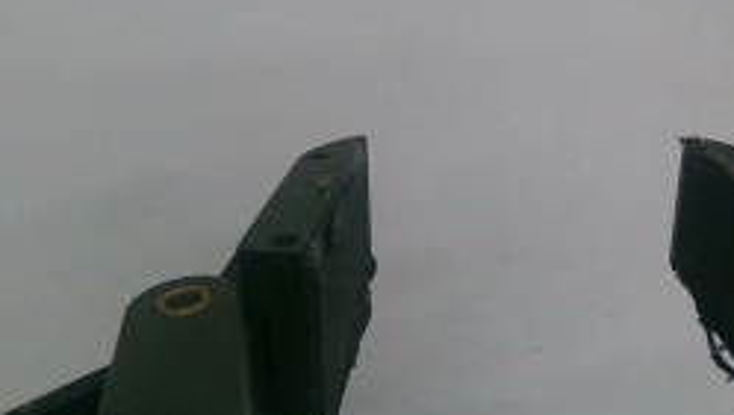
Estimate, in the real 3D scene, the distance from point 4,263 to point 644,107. 17.1 centimeters
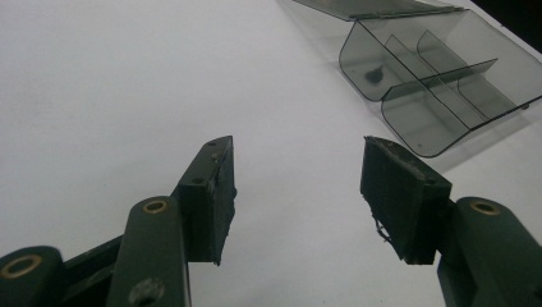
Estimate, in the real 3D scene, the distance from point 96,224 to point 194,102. 9.6 centimeters
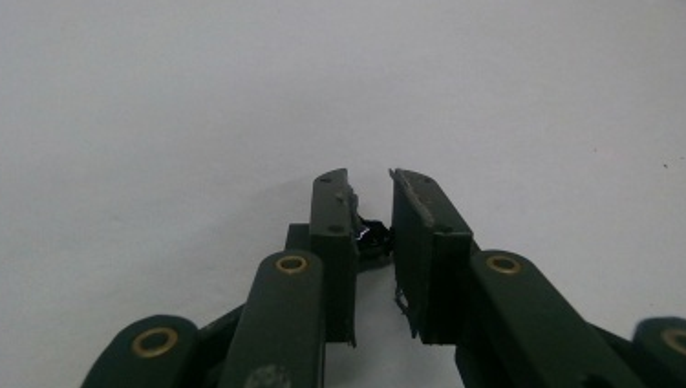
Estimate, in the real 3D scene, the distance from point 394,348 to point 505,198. 6.0 centimeters
